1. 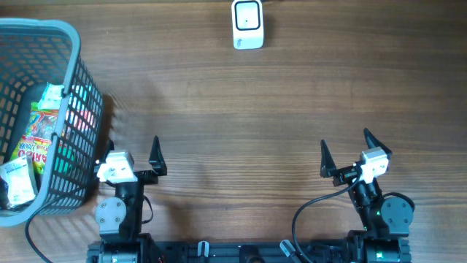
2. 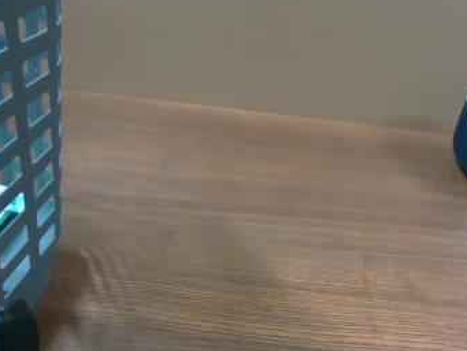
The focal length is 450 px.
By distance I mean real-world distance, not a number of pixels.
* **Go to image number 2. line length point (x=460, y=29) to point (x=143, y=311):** 49.6 cm.
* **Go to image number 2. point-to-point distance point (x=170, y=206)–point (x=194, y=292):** 11.0 cm.
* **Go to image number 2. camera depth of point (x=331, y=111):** 61.3 cm.
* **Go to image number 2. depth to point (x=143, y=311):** 31.4 cm.
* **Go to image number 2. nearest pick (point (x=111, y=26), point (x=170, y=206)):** Point (x=170, y=206).
